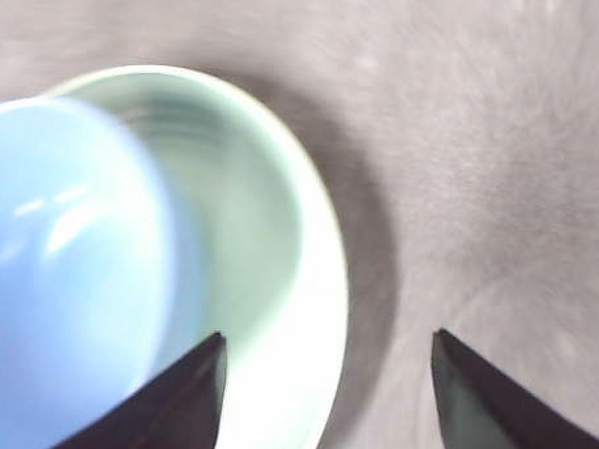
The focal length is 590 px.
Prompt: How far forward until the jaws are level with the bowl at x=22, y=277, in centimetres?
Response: 12.3 cm

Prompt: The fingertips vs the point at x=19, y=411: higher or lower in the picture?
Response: higher

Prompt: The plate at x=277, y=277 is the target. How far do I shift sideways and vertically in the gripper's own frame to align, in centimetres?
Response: 2.0 cm to the left, 3.6 cm down

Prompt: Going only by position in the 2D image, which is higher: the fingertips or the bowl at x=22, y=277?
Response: the bowl at x=22, y=277

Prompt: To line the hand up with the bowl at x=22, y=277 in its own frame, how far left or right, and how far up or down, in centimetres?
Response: 13.1 cm to the left, 4.7 cm down

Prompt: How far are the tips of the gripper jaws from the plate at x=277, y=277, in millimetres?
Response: 109 mm

